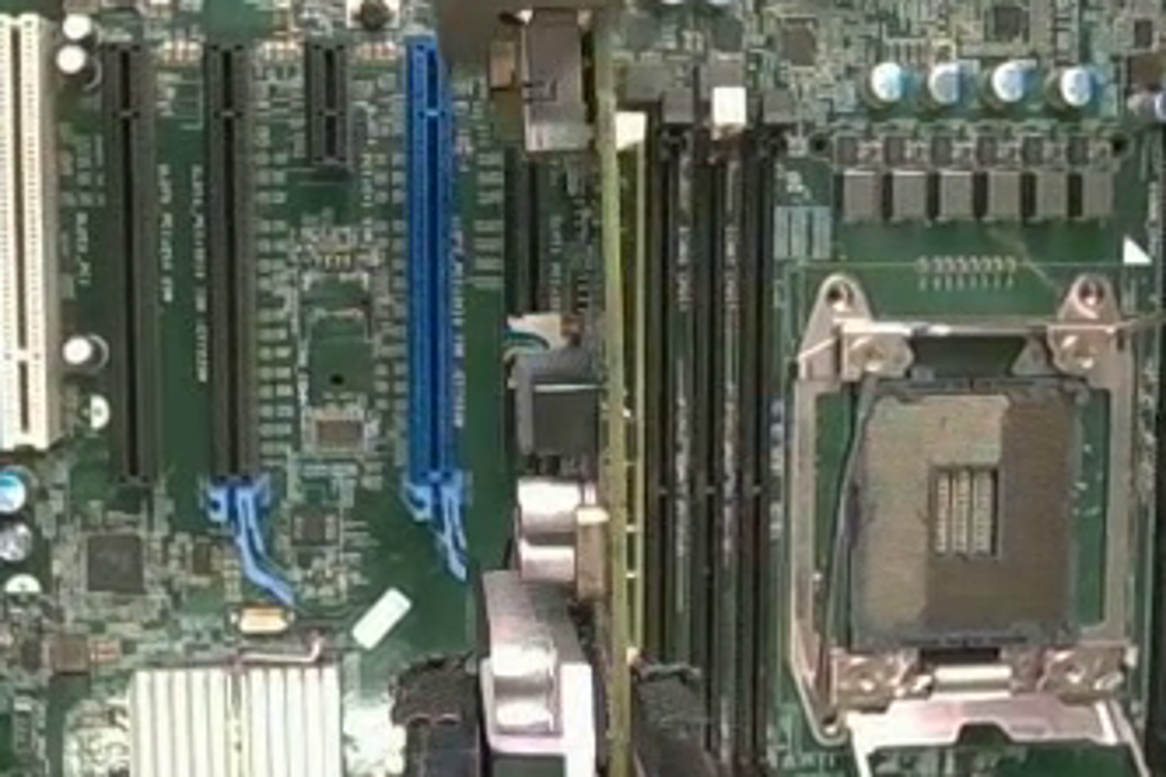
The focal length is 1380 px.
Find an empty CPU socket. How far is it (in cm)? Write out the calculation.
Pixel: (978, 491)
Edge pixels: (959, 316), (959, 694)
Apparent size = 694 - 316 = 378 px
Real size ~ 8.1 cm
Distance = focal length * real size / apparent size = 1380 * 8.1 / 378 = 29.6 cm
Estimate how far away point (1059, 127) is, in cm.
29.4
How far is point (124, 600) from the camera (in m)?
0.287
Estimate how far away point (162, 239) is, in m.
0.282
